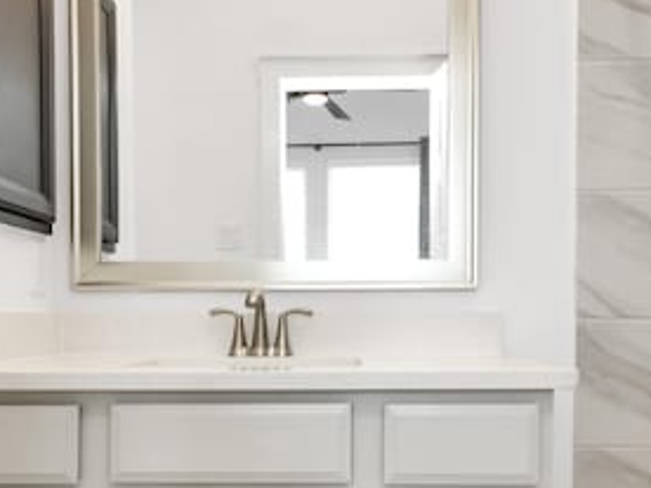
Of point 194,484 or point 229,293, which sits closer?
point 194,484

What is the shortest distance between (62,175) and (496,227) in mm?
1040

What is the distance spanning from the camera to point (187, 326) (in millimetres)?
2013

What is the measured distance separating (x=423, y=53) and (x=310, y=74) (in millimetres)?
267

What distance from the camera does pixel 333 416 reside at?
1.40 m

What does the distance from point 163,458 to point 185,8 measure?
1.14 meters

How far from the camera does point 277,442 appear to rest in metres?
1.40

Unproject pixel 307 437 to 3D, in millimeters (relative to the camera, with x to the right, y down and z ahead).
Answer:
(-29, 320, 1394)

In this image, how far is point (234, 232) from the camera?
204 cm

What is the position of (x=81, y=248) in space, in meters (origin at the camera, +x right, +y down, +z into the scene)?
(-0.58, 0.01, 2.05)

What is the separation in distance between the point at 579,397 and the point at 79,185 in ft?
4.19

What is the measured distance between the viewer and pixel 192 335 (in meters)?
2.01

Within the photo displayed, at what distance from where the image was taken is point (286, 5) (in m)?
2.08

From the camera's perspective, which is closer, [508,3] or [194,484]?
[194,484]

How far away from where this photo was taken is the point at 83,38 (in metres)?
2.11

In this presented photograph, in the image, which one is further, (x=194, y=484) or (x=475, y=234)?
(x=475, y=234)

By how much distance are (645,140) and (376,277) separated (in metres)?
0.68

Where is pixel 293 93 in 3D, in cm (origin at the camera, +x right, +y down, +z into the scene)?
(-7, -35, 206)

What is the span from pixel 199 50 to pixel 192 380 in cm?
96

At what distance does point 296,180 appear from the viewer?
2045 millimetres

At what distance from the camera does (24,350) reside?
5.91ft
